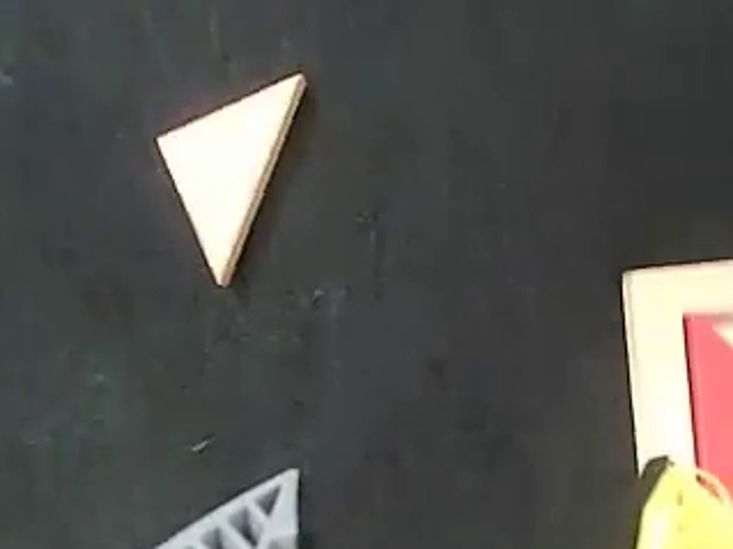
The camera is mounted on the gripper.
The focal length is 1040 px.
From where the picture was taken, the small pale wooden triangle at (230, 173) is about 9.0 inches away.
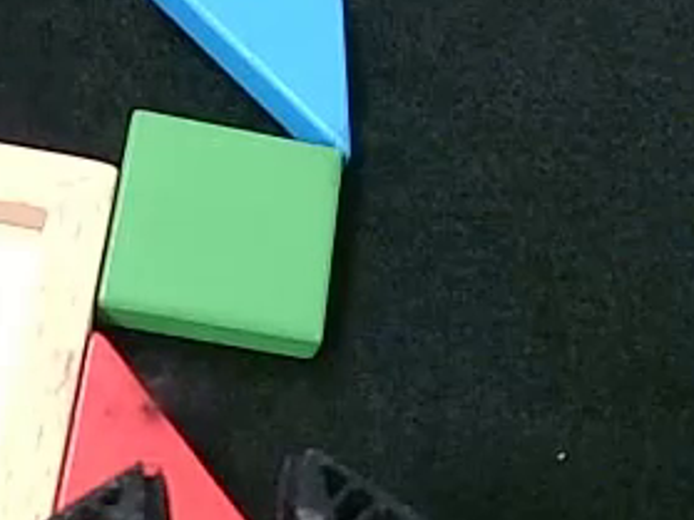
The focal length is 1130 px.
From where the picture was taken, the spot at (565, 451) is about 7.3 inches away.
